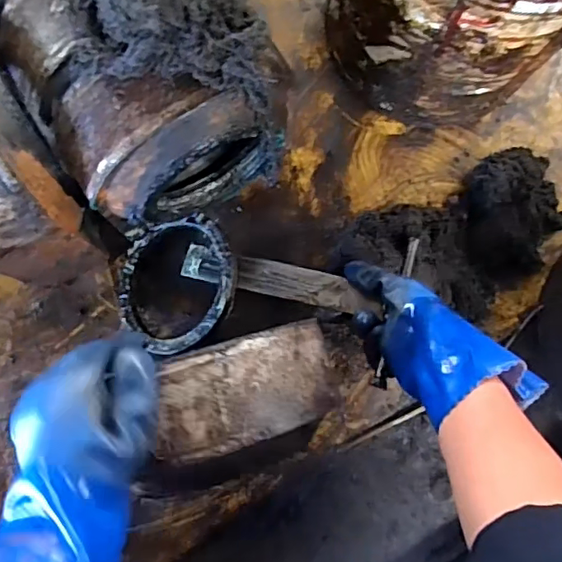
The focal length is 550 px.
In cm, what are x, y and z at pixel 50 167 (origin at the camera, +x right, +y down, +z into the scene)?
(-20.8, -10.2, 50.0)

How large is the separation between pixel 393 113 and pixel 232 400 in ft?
1.476

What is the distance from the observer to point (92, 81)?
462 millimetres

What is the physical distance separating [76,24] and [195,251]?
0.821ft

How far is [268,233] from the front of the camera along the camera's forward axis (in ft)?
2.255

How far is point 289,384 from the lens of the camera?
0.440 metres

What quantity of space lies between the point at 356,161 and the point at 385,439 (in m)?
0.345

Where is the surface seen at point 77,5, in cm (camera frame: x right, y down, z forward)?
(-16.5, -22.3, 44.8)

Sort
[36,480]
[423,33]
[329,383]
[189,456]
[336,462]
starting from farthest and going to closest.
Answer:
1. [336,462]
2. [423,33]
3. [329,383]
4. [189,456]
5. [36,480]

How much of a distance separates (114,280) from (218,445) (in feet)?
1.078

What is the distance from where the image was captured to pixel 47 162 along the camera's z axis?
497 millimetres

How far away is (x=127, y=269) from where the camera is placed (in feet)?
2.174

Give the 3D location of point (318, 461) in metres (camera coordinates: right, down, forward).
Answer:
(0.044, 0.212, 0.650)

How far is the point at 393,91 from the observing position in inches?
25.50

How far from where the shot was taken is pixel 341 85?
0.714 m

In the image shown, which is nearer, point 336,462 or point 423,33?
point 423,33

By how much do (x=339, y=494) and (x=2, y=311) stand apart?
459mm

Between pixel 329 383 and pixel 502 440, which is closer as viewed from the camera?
pixel 502 440

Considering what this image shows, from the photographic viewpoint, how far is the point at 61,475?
0.356 meters

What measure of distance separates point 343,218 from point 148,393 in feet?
1.232

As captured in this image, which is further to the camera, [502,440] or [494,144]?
[494,144]

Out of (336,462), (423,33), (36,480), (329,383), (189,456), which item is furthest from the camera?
(336,462)

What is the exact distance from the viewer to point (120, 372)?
39.2 centimetres
